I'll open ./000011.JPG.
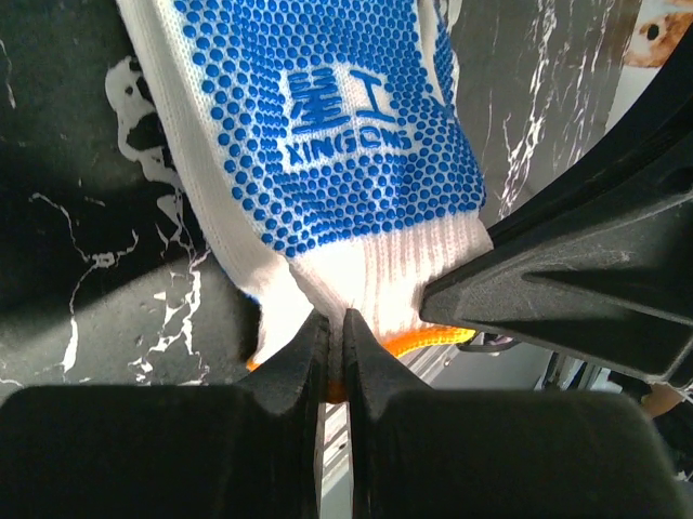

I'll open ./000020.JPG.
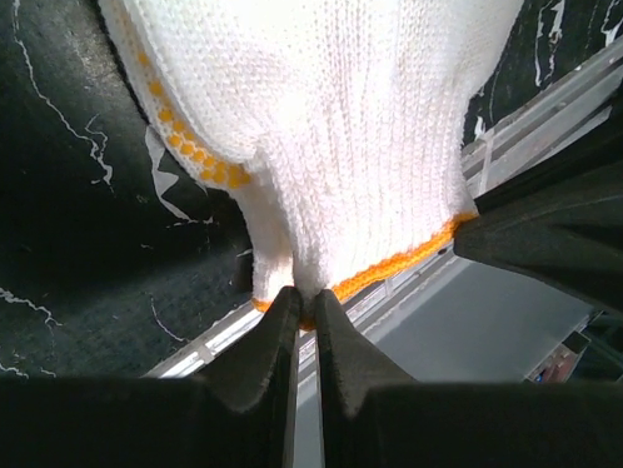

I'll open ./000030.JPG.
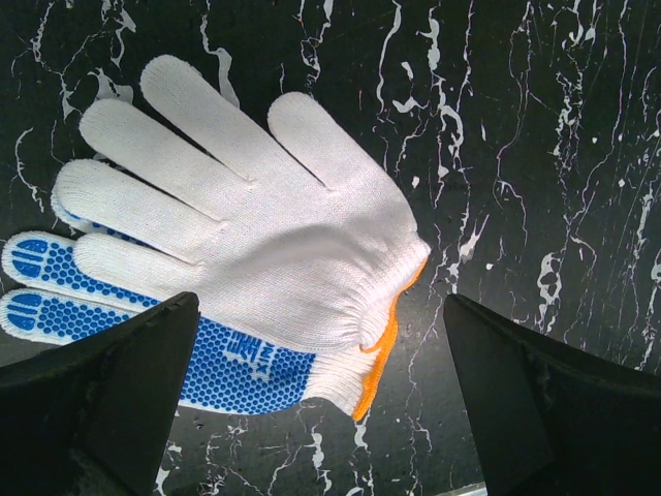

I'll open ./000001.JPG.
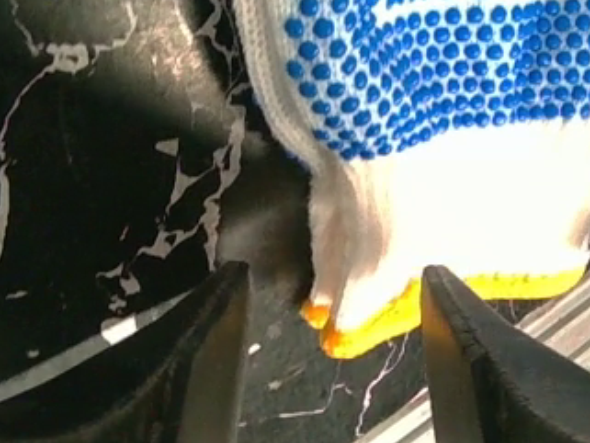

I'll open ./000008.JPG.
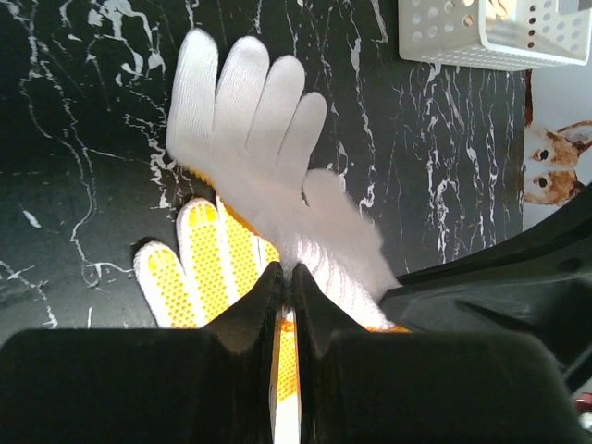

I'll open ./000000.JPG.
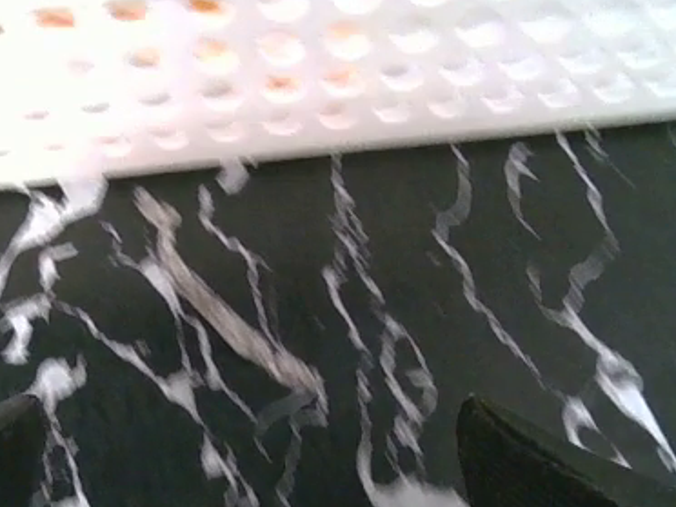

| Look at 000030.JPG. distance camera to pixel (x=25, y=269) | 20 cm |
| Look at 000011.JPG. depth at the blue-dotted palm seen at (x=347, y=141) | 13 cm |
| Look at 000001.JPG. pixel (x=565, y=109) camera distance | 15 cm |
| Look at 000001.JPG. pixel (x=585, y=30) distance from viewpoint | 15 cm |
